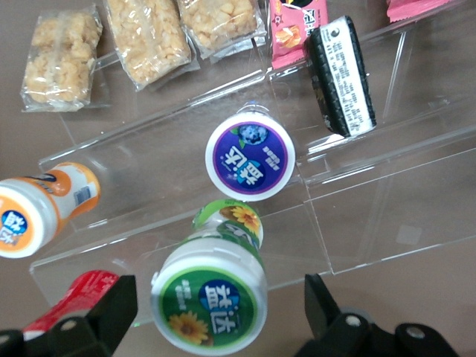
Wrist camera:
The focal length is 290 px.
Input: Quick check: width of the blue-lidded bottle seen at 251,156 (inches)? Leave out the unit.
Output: 2.1
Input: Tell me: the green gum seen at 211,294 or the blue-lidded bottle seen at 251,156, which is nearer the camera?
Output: green gum
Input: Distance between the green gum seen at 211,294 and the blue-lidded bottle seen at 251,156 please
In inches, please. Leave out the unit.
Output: 3.2
